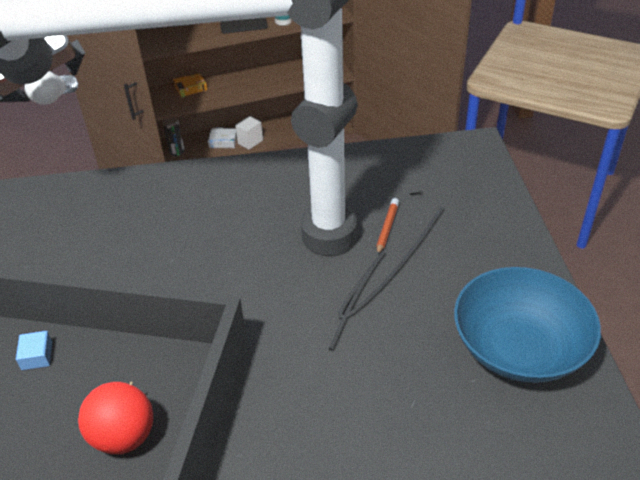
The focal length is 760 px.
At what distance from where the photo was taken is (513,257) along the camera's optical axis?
0.956 metres

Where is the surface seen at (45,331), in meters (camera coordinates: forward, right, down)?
(0.862, -0.312, 0.104)

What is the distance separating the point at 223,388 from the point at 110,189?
0.417m

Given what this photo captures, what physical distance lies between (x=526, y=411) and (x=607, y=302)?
143.2cm

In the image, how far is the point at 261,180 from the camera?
108.3cm

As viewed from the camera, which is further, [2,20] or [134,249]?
[134,249]

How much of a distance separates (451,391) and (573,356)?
0.139 meters

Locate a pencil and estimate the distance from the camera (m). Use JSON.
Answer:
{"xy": [387, 225], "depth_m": 0.992}

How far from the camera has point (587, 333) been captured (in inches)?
32.54

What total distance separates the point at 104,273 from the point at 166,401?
0.224 m

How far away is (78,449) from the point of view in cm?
77.7

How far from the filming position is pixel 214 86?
2541mm

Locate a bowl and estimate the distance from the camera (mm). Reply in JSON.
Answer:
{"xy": [527, 324], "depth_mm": 872}

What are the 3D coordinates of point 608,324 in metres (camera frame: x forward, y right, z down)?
(2.047, 0.780, 0.228)

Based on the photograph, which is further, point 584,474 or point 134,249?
point 134,249

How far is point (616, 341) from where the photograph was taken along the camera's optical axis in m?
2.005

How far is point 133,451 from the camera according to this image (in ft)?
2.535

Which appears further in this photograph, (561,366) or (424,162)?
(424,162)

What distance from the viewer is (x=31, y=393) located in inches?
32.62
